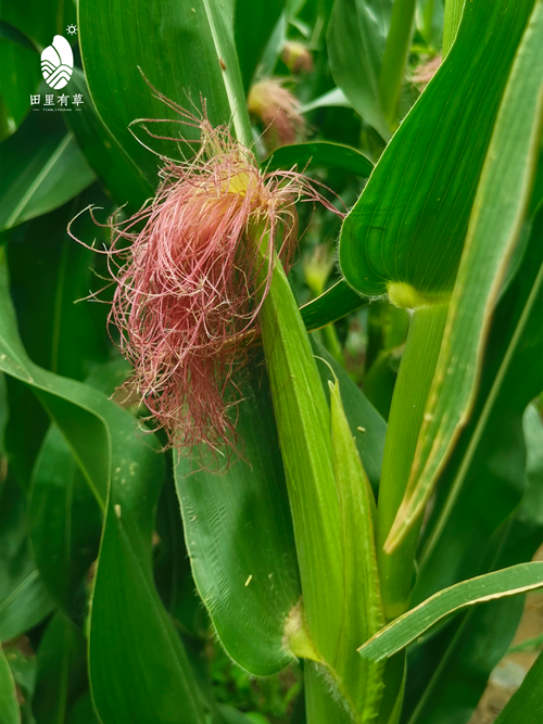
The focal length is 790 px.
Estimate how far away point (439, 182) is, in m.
0.273
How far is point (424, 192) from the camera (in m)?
0.275
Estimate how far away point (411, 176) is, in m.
0.273
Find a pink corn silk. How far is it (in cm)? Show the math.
Location: (202, 282)
Opposite edges: (169, 445), (228, 132)
Apparent span = sqrt((228 - 169)^2 + (445 - 132)^2) = 319 px
Real span: about 13.0 cm
Depth = focal length * real span / apparent span = 790 * 13.0 / 319 = 32.2 cm
